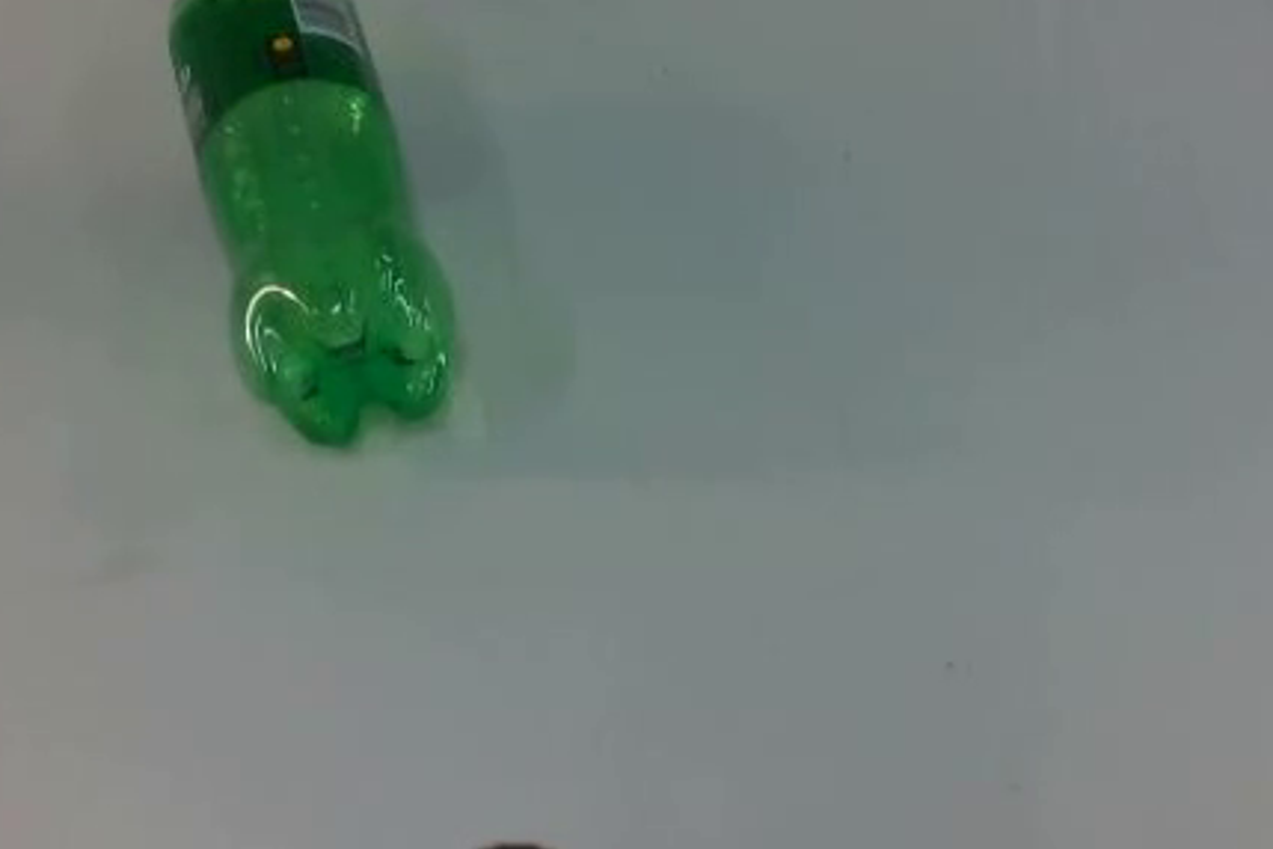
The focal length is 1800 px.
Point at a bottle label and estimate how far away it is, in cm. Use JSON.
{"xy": [274, 25], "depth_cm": 52.9}
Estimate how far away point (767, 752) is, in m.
0.448
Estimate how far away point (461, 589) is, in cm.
48.4
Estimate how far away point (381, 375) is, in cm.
49.4
